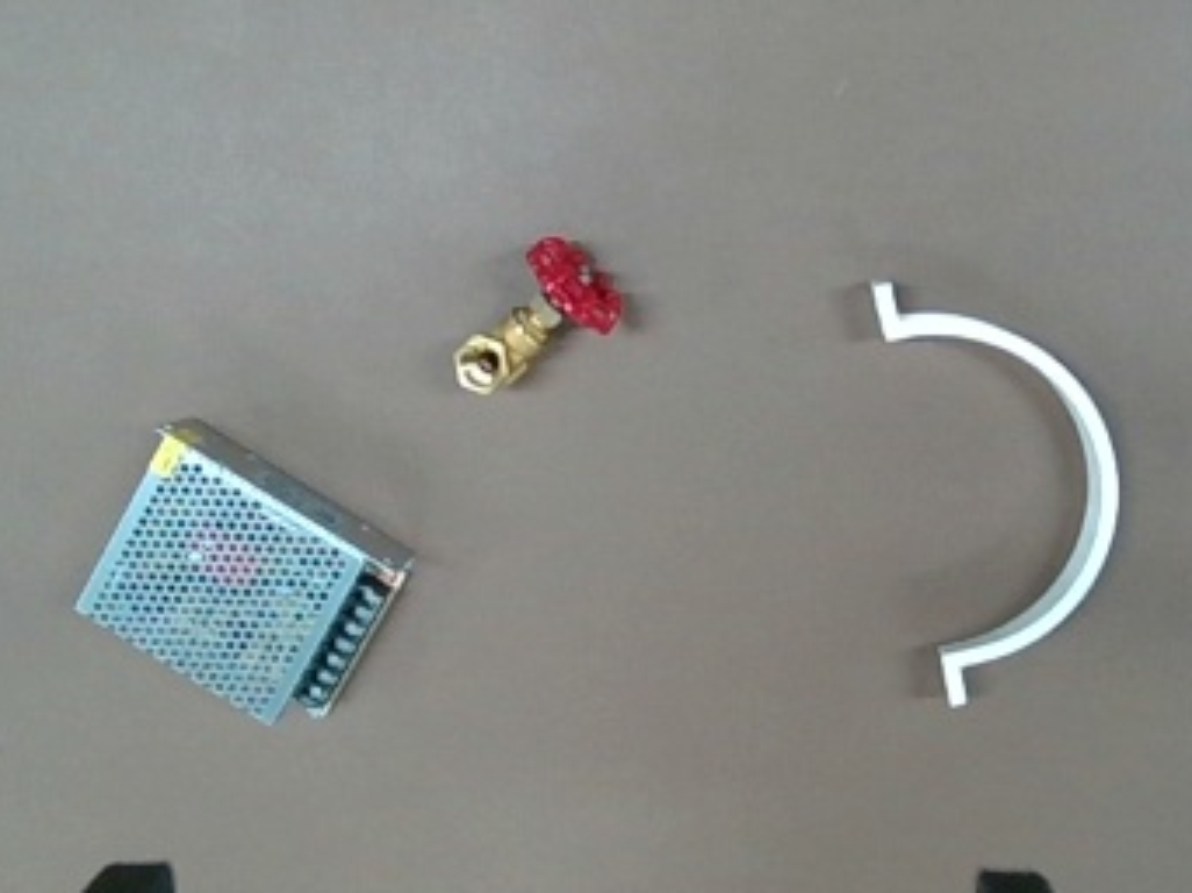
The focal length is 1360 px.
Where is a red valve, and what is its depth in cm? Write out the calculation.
Position in the image: (583, 294)
Edge pixels: (540, 243), (610, 329)
Span in pixels = sqrt((610 - 540)^2 + (329 - 243)^2) = 111 px
Real span: about 4.9 cm
Distance from the camera = focal length * real span / span in pixels = 1360 * 4.9 / 111 = 60.0 cm
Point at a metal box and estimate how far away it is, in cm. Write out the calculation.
Position in the image: (235, 573)
Edge pixels: (127, 509), (360, 649)
Span in pixels = sqrt((360 - 127)^2 + (649 - 509)^2) = 272 px
Real span: about 12.6 cm
Distance from the camera = focal length * real span / span in pixels = 1360 * 12.6 / 272 = 63.0 cm
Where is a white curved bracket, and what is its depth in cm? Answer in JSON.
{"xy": [1103, 472], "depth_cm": 60.1}
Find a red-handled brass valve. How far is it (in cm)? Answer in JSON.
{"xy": [496, 357], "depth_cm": 62.3}
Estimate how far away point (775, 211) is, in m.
0.619
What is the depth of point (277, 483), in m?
0.638
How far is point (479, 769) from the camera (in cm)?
67.2
